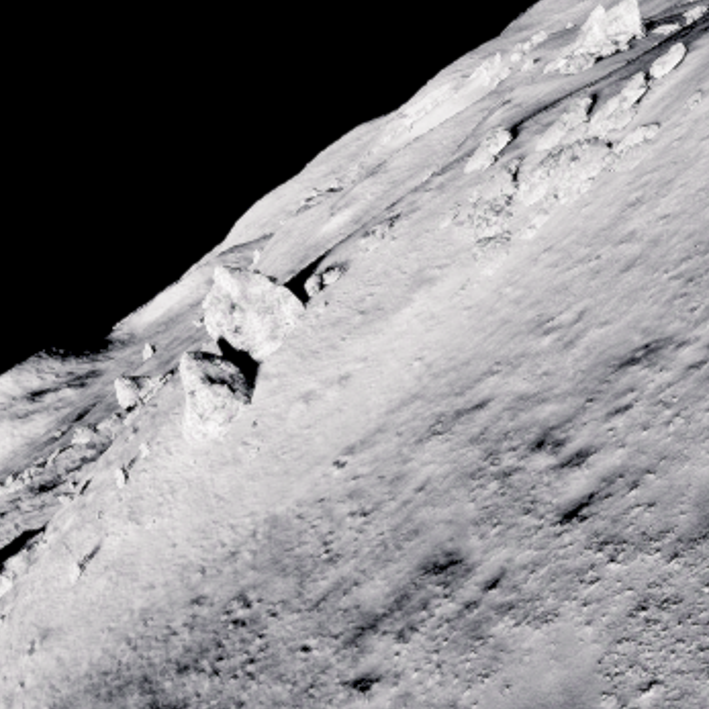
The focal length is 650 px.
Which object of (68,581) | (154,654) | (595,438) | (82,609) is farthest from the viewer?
(68,581)

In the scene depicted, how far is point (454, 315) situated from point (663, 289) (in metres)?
7.86

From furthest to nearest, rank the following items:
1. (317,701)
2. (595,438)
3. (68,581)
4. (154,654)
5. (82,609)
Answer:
(68,581)
(82,609)
(154,654)
(317,701)
(595,438)

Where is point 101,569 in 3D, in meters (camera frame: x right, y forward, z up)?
(-8.32, 22.37, -7.26)

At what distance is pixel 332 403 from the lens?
63.7ft

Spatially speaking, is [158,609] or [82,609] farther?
[82,609]

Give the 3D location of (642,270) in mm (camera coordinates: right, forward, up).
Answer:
(5004, 11088, 1436)

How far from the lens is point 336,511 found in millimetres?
14173

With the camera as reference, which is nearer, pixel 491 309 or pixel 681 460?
pixel 681 460

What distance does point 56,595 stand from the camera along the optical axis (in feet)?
75.7

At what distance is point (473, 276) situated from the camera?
1813 cm

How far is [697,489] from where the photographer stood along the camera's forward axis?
238 inches

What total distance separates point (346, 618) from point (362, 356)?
1056 centimetres

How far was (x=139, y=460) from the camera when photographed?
85.6 ft

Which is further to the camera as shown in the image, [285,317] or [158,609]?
[285,317]

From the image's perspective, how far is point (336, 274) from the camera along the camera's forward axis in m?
24.8

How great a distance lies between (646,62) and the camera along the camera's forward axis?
19462 mm

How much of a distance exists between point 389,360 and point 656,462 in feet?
39.2

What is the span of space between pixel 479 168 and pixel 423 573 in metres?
16.5

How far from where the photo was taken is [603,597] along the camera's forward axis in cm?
592

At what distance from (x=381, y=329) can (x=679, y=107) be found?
9.72m

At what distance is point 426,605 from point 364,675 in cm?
128

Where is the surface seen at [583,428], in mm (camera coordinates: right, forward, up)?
(3267, 8915, -1044)
